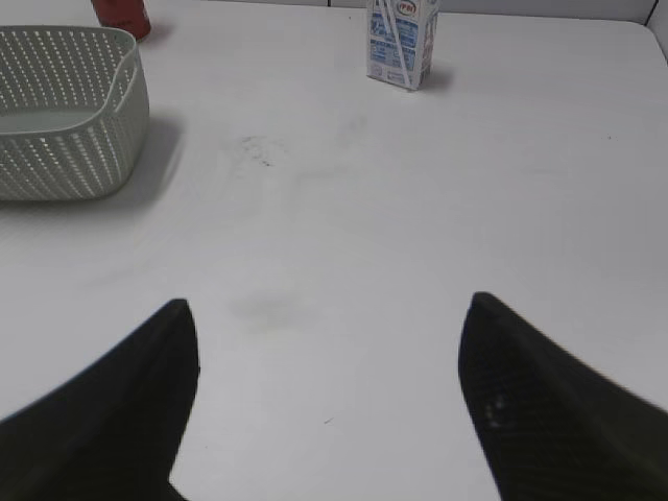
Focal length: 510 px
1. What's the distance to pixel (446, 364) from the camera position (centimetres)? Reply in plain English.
The distance from the camera to pixel (446, 364) is 35.5 centimetres.
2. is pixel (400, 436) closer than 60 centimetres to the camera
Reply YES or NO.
YES.
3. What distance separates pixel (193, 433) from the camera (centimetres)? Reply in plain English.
Pixel (193, 433) is at a depth of 33.2 centimetres.
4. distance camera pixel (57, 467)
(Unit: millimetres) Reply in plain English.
Measured from the camera, pixel (57, 467) is 62 millimetres away.
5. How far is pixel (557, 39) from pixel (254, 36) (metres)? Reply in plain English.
From pixel (557, 39) to pixel (254, 36) it is 0.356 metres.
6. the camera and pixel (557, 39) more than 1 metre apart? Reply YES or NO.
NO.
